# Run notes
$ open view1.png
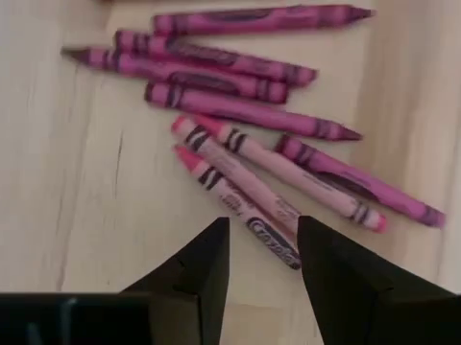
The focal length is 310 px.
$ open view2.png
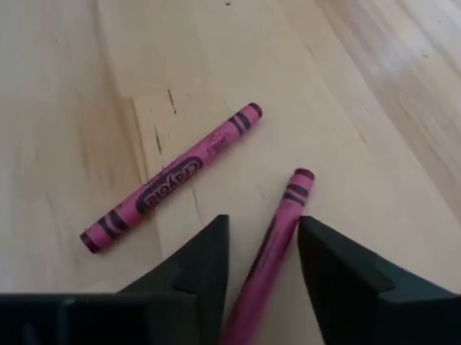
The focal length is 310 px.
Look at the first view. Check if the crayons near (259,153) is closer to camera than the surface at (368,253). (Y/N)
N
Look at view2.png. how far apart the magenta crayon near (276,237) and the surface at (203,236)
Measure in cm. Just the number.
2.7
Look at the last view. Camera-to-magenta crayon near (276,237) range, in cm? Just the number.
10.1
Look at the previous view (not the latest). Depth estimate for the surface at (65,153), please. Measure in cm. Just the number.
12.9
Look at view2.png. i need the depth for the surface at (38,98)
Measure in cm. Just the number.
12.5
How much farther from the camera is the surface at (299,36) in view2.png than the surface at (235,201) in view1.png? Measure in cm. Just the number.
2.1
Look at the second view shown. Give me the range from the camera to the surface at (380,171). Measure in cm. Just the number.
12.1
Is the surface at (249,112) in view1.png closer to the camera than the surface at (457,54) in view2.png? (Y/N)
Y
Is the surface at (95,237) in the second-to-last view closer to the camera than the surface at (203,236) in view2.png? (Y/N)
N
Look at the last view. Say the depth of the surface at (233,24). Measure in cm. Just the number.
15.1
